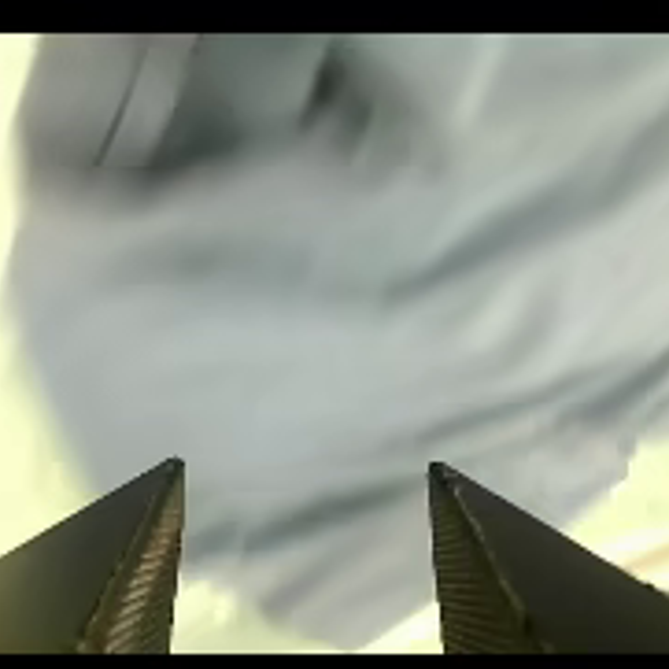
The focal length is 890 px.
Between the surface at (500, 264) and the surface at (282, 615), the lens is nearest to the surface at (500, 264).
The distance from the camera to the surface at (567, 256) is 11.7 in.
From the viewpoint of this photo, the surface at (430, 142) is 8.9 in away.
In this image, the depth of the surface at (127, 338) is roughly 8.7 in.
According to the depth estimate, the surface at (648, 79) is 9.8 in from the camera.
